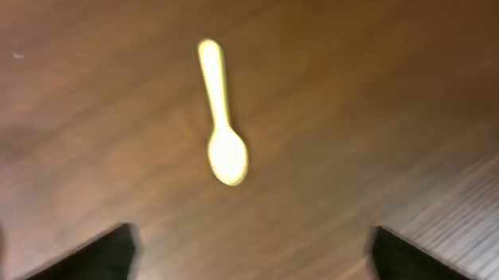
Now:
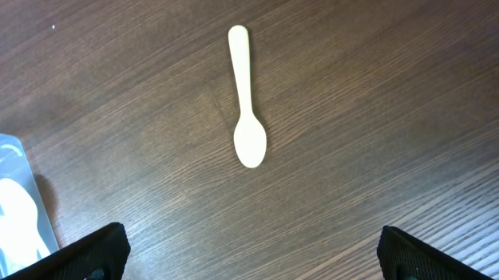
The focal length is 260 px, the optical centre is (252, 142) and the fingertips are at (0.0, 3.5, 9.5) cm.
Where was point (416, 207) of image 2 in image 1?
[418, 213]
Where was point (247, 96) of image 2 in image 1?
[222, 110]
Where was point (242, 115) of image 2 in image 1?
[217, 129]
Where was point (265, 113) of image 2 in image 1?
[244, 126]
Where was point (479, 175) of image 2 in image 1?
[478, 170]
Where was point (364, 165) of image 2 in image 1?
[355, 172]
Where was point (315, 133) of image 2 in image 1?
[299, 141]
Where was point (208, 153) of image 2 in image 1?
[182, 174]
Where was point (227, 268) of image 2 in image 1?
out of view
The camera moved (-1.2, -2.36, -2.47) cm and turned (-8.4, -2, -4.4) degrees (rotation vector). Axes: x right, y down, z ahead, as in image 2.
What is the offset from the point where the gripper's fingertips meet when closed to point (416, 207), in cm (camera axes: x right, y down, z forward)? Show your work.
In image 1: (418, 213)
Lens distortion: small
Corrected for the turn = (418, 213) rotated by (8.4, 2, 4.4) degrees = (421, 187)
Disparity in y = 187 - 207 = -20 px
Pixels from centre = 187 - 142 = 45 px
Depth = (focal length · move down - pixels from centre · move ahead) / disparity = (260 · (-2.36) - 45 · (-2.47)) / (-20) = (-613.6 - (-111.15)) / (-20) = -502.45 / (-20) = 25.1 cm
Right of the camera ≈ 16.0 cm
Down from the camera ≈ 6.4 cm
Offset = (right, down, depth) - fingertips = (16.0, 6.4, 25.1) - (0.0, 3.5, 9.5) = (16.0, 2.9, 15.6) cm
Between the fingers? no
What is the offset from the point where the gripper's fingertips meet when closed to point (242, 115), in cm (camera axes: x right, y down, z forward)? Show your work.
In image 1: (217, 129)
Lens distortion: small
Corrected for the turn = (217, 129) rotated by (8.4, 2, 4.4) degrees = (228, 88)
Disparity in y = 88 - 115 = -27 px
Pixels from centre = 88 - 142 = -54 px
Depth = (focal length · move down - pixels from centre · move ahead) / disparity = (260 · (-2.36) - (-54) · (-2.47)) / (-27) = (-613.6 - 133.38) / (-27) = -746.98 / (-27) = 27.7 cm
Right of the camera = (x - centre x) · depth / focal length = (242 - 252) · 27.7 / 260 = -1.1 cm
Down from the camera = (y - centre y) · depth / focal length = (115 - 142) · 27.7 / 260 = -2.9 cm
Offset = (right, down, depth) - fingertips = (-1.1, -2.9, 27.7) - (0.0, 3.5, 9.5) = (-1.1, -6.4, 18.2) cm
Between the fingers? no
